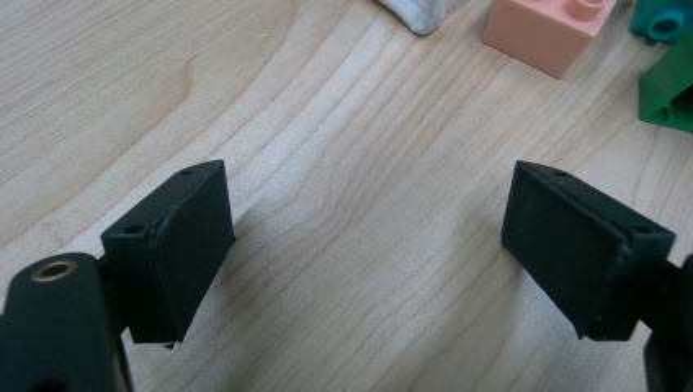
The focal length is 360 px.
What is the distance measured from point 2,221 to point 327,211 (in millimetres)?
93

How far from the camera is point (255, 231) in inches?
4.02

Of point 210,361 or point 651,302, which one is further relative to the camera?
point 210,361

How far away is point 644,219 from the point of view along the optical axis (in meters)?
0.063

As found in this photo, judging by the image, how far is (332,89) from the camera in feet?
0.403

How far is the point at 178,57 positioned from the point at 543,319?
0.471 feet

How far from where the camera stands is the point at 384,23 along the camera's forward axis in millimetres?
136

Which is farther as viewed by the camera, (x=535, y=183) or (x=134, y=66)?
(x=134, y=66)

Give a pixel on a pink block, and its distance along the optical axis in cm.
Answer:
(546, 30), 11.6 cm

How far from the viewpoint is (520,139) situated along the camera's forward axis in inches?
4.59

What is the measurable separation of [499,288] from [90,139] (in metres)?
0.132

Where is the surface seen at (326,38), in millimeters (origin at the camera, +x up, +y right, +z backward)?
(59, -8, -132)

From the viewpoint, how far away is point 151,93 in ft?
0.393

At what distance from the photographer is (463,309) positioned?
95mm

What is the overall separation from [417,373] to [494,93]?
94mm

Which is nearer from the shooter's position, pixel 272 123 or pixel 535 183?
pixel 535 183

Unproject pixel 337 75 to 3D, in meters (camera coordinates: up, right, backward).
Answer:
(0.043, -0.003, -0.125)

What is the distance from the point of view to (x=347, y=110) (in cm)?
12.0
